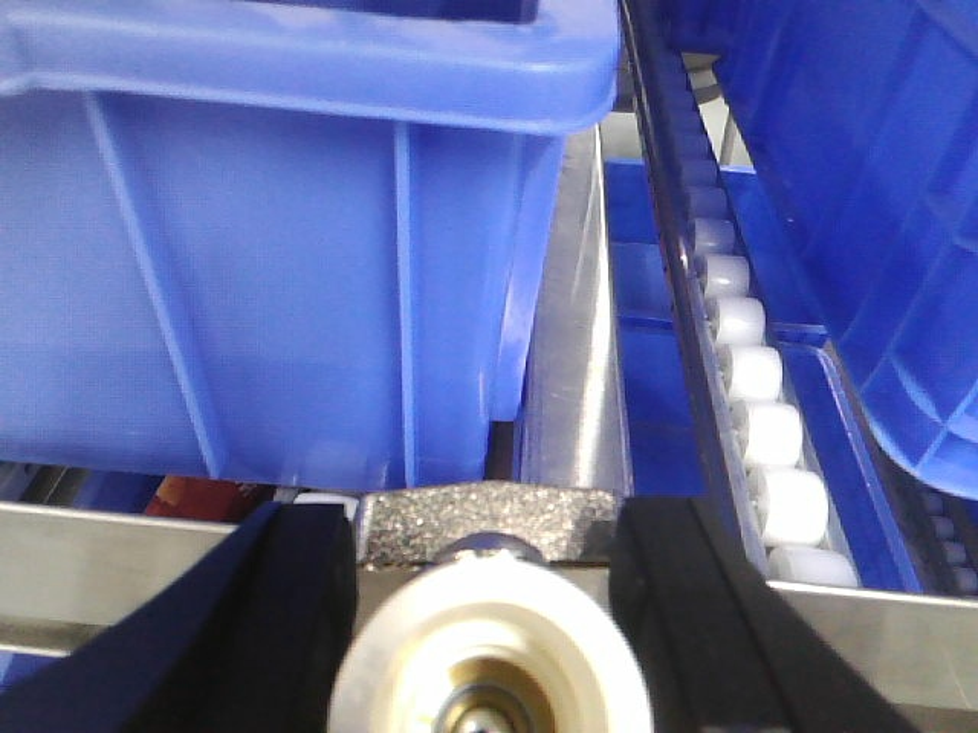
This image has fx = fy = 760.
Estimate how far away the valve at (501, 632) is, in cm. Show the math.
Actual span ≈ 3.1 cm
Endpoints: (359, 632), (619, 632)
Span in pixels = 619 − 359 = 260 px
Depth = focal length × actual span / span in pixels = 760 × 3.1 / 260 = 9.1 cm
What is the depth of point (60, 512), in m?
0.257
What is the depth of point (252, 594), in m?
0.087
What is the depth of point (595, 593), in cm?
11.3
